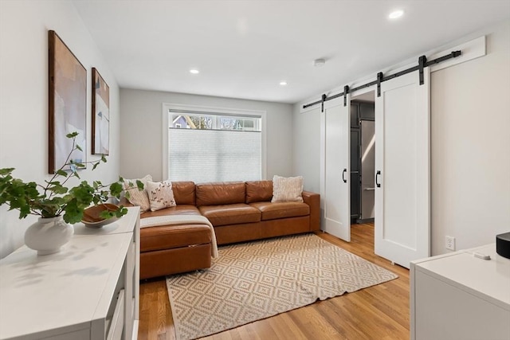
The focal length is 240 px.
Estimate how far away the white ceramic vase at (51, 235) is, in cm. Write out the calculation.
Opposite edges: (24, 234), (73, 234)
Physical size ≈ 17.7 cm
Size in the image = 73 - 24 = 49 px
Depth = focal length * physical size / size in the image = 240 * 17.7 / 49 = 86.7 cm
